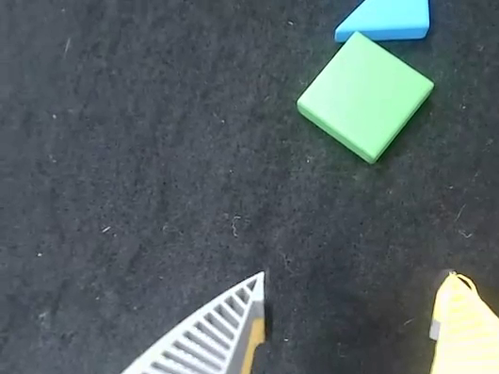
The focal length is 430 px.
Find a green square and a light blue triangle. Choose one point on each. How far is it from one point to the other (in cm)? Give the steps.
Green square: pixel (366, 95), depth ~ 15.4 cm
Light blue triangle: pixel (385, 22), depth ~ 16.1 cm
Difference in the image plane ~ 3.0 cm
Depth difference = 16.1 - 15.4 = 0.7 cm
Total distance = sqrt(difference in the image plane**2 + depth difference**2) = sqrt(3.0**2 + 0.7**2) = 3.1 cm
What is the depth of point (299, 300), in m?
0.152
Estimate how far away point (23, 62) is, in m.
0.179
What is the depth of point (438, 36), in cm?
16.3
